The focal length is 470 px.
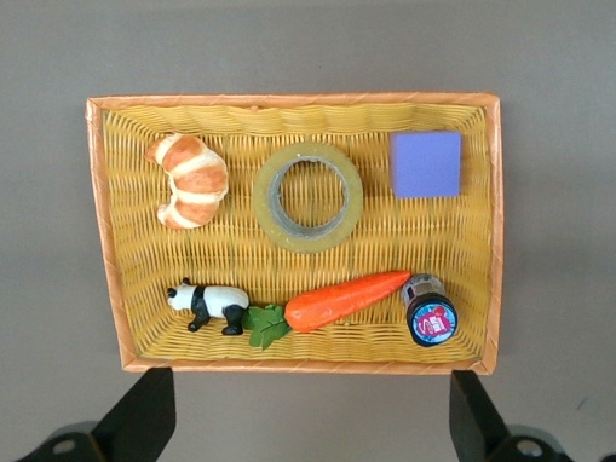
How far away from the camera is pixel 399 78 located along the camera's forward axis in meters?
0.486

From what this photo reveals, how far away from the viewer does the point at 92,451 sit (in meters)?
0.108

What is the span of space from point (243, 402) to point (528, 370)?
34.3 centimetres

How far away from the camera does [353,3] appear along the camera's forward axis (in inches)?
18.70

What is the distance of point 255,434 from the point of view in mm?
588

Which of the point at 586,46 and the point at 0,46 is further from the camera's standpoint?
the point at 0,46

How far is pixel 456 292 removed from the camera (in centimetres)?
50.7

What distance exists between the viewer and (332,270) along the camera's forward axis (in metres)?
0.531

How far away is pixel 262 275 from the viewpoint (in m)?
0.540

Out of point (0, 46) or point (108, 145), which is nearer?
point (108, 145)

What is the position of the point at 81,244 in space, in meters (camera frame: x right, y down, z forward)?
(-0.259, 0.016, 0.557)

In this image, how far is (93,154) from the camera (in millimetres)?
465

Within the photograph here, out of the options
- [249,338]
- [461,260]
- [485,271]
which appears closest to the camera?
[485,271]

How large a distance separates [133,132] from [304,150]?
0.594ft

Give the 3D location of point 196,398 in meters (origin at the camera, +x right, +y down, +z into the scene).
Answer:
(-0.135, 0.204, 0.585)

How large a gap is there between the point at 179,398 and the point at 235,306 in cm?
16.2

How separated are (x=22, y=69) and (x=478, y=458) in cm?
58.4

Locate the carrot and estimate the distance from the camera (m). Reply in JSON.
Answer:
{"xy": [340, 301], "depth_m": 0.508}
